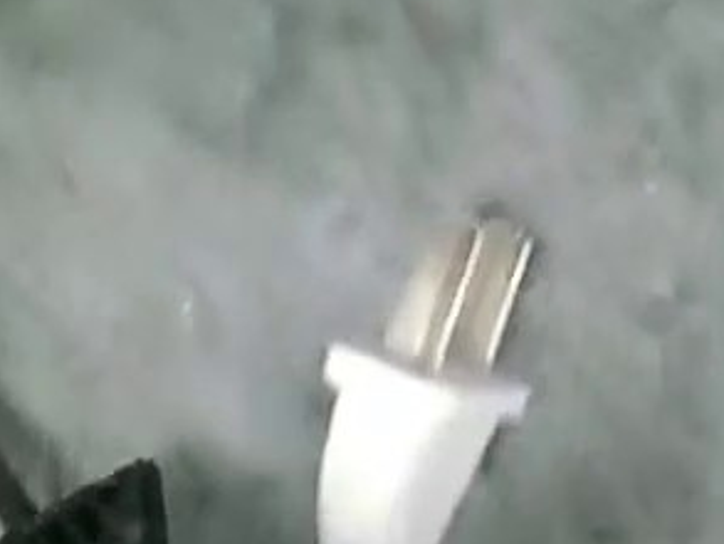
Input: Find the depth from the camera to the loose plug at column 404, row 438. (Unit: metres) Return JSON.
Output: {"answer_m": 0.136}
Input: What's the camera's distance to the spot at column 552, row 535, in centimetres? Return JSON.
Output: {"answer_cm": 15.4}
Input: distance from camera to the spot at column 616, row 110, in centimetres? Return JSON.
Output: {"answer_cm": 13.1}
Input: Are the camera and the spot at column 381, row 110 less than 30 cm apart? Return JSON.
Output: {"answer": true}
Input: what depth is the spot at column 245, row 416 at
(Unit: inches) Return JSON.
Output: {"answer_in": 5.4}
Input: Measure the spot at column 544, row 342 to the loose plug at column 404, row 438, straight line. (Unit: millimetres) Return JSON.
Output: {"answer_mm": 21}
